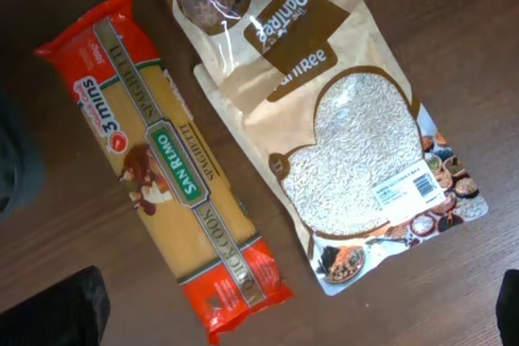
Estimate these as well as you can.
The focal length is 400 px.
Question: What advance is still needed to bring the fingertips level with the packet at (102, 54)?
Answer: ~270 millimeters

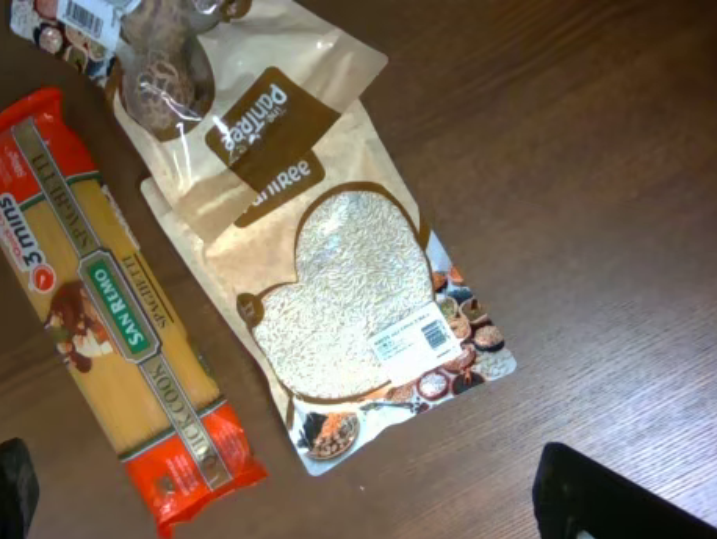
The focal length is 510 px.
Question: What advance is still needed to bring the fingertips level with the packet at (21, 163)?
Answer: ~269 millimeters

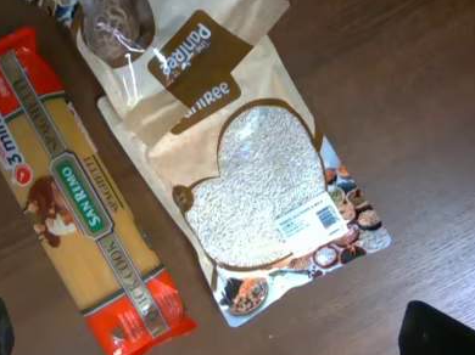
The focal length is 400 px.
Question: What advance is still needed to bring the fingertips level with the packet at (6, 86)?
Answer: ~270 millimeters

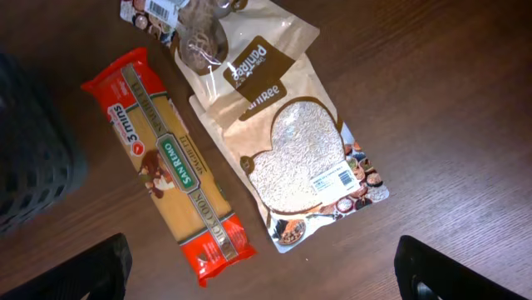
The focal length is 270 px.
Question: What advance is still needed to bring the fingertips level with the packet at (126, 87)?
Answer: ~271 millimeters

